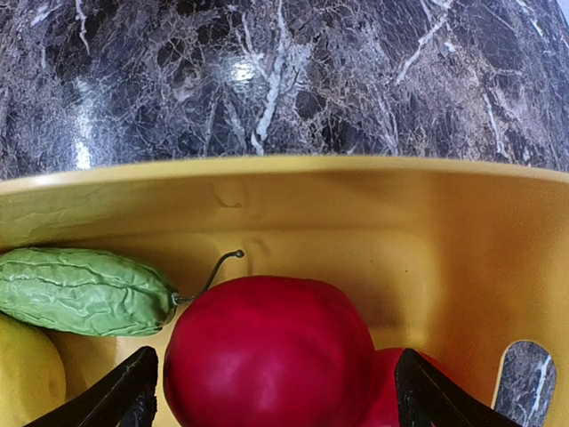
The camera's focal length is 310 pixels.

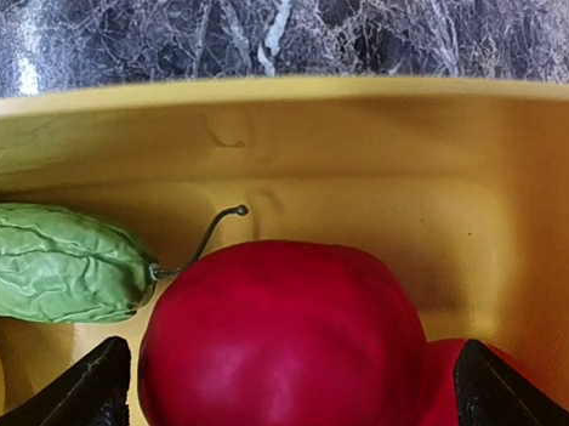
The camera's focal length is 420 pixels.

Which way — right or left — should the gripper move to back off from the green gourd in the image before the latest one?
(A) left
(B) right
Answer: (B) right
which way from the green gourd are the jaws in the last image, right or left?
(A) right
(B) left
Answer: (A) right
